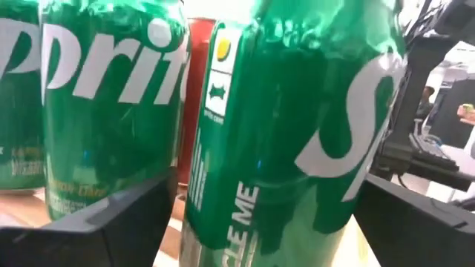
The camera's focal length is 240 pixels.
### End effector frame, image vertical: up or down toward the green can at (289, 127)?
Up

